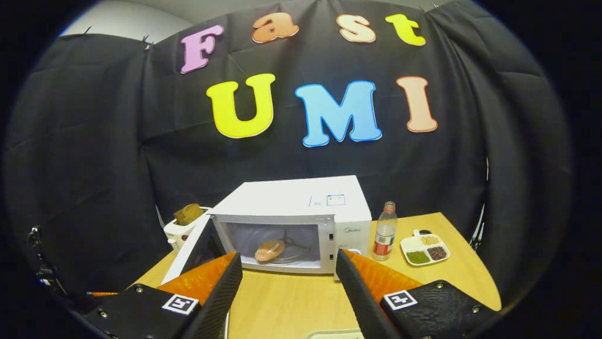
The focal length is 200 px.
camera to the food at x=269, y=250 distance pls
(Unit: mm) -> Around 519 millimetres.
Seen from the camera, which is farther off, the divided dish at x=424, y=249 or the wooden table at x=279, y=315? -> The divided dish, I'd say.
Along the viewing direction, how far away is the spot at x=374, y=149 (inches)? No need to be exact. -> Somewhere near 29 inches.
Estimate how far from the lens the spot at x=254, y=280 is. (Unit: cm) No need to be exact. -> Its depth is about 47 centimetres.
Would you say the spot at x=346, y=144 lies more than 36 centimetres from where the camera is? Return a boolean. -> True
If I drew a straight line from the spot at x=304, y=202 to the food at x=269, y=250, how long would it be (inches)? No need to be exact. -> It comes to 8 inches.
